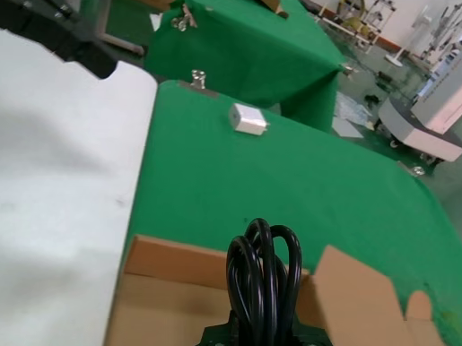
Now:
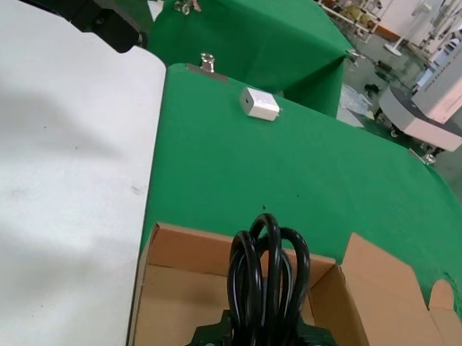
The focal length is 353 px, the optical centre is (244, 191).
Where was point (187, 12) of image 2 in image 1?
[183, 29]
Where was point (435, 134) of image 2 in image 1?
[434, 145]
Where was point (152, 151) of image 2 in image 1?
[138, 165]
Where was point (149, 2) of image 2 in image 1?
[151, 15]
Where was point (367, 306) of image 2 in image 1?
[337, 315]
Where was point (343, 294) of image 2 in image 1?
[314, 304]
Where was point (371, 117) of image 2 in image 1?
[371, 128]
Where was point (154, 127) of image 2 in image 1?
[142, 143]
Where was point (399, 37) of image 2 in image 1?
[400, 48]
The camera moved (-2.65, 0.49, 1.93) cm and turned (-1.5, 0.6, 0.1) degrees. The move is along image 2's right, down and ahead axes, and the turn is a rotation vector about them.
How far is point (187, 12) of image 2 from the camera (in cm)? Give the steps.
Same point in image 1: (183, 29)
Lens distortion: small
Without the rotation = (183, 29) rotated by (1.5, -0.6, -0.1) degrees = (178, 17)
Parallax in x = 178 - 187 = -9 px, too small to triangulate
Depth ≈ 96.5 cm
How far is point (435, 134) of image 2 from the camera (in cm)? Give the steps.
Same point in image 1: (434, 145)
Lens distortion: small
Without the rotation = (434, 145) rotated by (1.5, -0.6, -0.1) degrees = (430, 136)
Parallax in x = 430 - 435 = -5 px, too small to triangulate
Depth ≈ 283.0 cm
